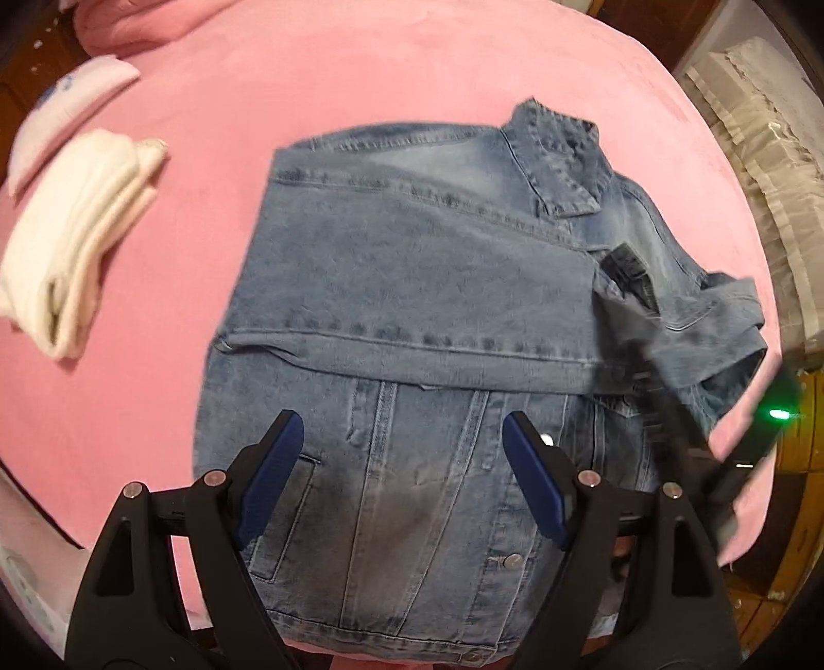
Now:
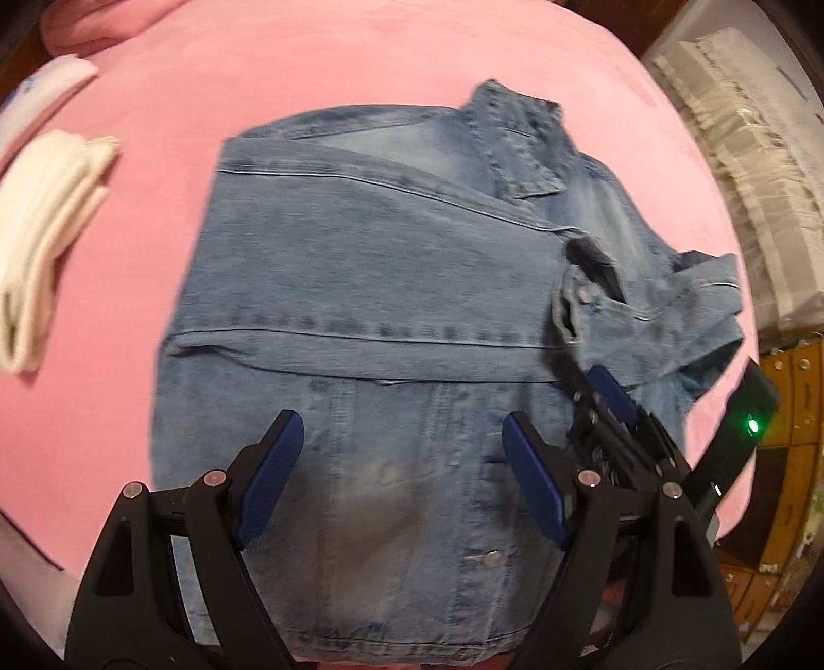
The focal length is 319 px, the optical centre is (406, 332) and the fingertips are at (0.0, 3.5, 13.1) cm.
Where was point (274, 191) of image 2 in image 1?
[325, 202]
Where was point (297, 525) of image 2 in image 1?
[331, 517]
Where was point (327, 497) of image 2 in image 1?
[363, 492]
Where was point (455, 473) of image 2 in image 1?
[486, 476]
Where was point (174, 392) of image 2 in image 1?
[224, 387]
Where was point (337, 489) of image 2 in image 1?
[373, 485]
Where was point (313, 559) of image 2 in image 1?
[343, 551]
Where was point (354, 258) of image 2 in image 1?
[401, 270]
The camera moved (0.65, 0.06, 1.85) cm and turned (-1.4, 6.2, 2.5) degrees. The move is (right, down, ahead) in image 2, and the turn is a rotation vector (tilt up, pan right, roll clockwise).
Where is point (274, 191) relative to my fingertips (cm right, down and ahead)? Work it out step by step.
In image 1: (325, 202)
Lens distortion: too large to triangulate
Depth: about 25.4 cm
Right of the camera: about -12.1 cm
Down from the camera: about -12.9 cm
Offset = (right, down, depth) - fingertips = (-12.1, -12.9, 25.4) - (0.0, 3.5, 13.1) = (-12.1, -16.4, 12.3) cm
Would the fingertips close on that exact spot? no
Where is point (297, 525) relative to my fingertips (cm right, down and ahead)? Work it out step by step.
In image 1: (331, 517)
Lens distortion: too large to triangulate
Depth: about 20.1 cm
Right of the camera: about -8.4 cm
Down from the camera: about 14.8 cm
Offset = (right, down, depth) - fingertips = (-8.4, 14.8, 20.1) - (0.0, 3.5, 13.1) = (-8.4, 11.3, 7.0) cm
Would the fingertips close on that exact spot? no
